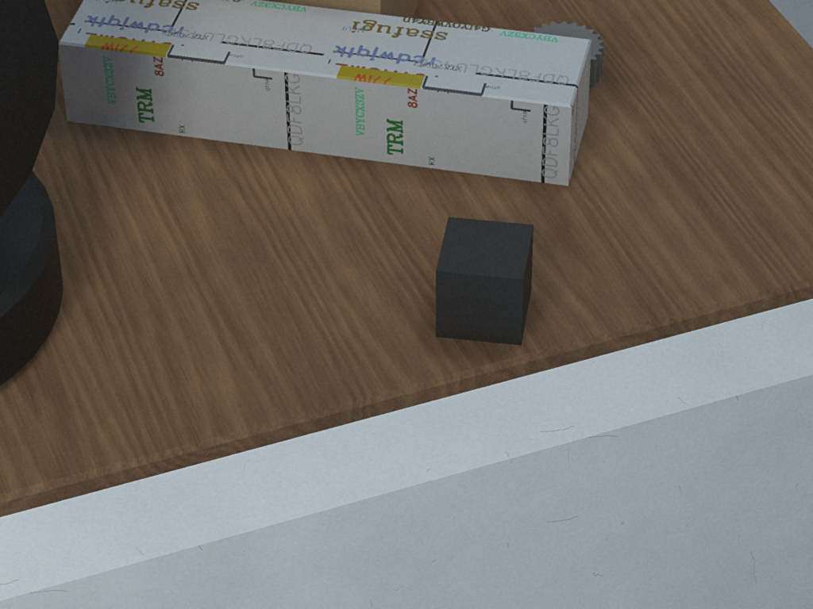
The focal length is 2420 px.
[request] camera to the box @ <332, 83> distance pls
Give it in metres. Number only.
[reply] 0.880
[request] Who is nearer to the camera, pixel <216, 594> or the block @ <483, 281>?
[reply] pixel <216, 594>
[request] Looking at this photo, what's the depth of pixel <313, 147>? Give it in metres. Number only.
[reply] 0.900
